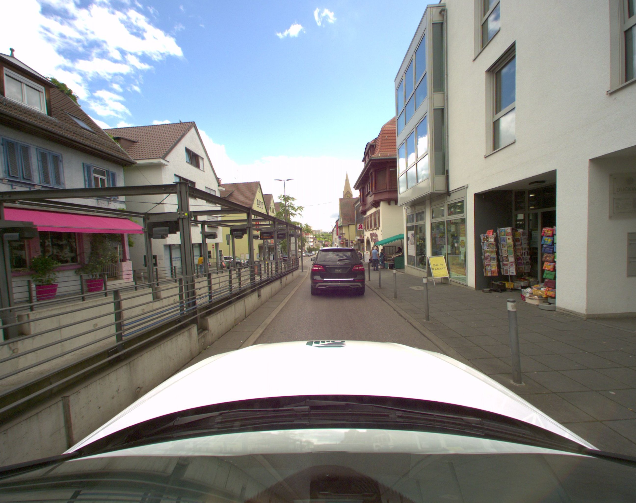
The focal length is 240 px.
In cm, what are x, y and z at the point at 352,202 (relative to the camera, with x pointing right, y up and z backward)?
(752, 1165, -5940)

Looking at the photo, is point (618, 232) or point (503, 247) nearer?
point (618, 232)

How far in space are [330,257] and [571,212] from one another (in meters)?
6.02

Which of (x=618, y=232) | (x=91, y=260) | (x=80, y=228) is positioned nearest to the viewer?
(x=618, y=232)

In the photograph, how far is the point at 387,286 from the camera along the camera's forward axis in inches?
387

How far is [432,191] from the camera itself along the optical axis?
9.21 meters

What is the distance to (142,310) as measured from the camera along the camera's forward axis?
20.6 feet

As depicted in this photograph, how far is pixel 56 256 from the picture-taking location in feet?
38.2

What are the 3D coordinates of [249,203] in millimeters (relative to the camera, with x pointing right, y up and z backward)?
(-11420, 7174, -37354)

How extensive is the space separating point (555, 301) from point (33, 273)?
56.5 ft

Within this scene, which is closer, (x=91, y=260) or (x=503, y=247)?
(x=503, y=247)

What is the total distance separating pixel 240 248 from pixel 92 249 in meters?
25.9

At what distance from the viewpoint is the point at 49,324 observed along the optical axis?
4193 millimetres

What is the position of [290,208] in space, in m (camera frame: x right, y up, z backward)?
(-3.29, 4.27, -24.68)

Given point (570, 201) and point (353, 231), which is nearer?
point (570, 201)

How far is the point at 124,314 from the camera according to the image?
5717 millimetres

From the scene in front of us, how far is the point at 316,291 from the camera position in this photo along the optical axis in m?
8.37

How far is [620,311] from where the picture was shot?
14.7 feet

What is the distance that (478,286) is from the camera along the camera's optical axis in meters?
7.75

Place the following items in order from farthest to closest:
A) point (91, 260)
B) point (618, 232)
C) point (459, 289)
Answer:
point (91, 260)
point (459, 289)
point (618, 232)

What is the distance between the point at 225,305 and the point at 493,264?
7.52 m

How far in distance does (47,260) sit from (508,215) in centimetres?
1749

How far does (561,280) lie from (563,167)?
7.43ft
